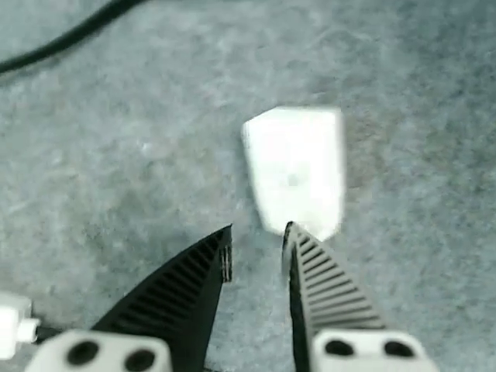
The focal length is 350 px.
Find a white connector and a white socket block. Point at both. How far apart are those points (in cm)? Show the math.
White connector: at (18, 325), depth ≈ 16.9 cm
White socket block: at (293, 143), depth ≈ 14.0 cm
Gap in the image plane ≈ 15.4 cm
Depth gap = 16.9 − 14.0 = 2.9 cm
Total distance = √(gap in the image plane² + depth gap²) = √(15.4² + 2.9²) = 15.7 cm
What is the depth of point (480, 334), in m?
0.18
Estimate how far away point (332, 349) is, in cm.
7.5
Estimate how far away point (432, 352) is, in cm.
18.9
